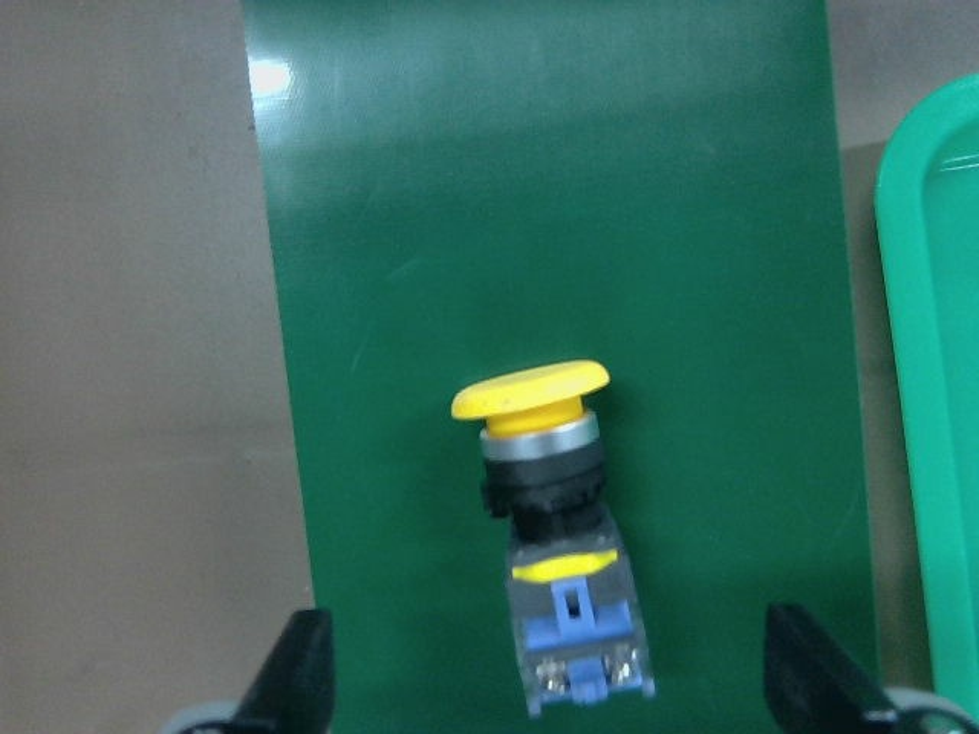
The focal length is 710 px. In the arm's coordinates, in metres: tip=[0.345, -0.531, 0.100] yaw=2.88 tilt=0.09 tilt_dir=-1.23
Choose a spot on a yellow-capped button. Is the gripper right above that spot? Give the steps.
Yellow-capped button: at (528, 401)
Going straight down, the gripper lands at: (546, 620)
Gap right in the image ≈ -0.003 m
Gap up in the image ≈ 0.051 m
Image right, in the arm's axes = (cos(yaw), sin(yaw)) = (cos(2.88), sin(2.88)) = (-0.966, 0.259)
Image up, in the arm's axes = (-sin(yaw), cos(yaw)) = (-0.259, -0.966)
Move = gap right × image right + gap up × image up = -0.003 × (-0.966, 0.259) + 0.051 × (-0.259, -0.966) = (-0.010, -0.050) m
Target = tip + move = (0.345, -0.531) + (-0.010, -0.050) = (0.335, -0.581) m
Length of the move = √((-0.010)² + (-0.050)²) = 0.051 m
Lined up (within 0.02 m)? 0.051 ≥ 0.02, so no
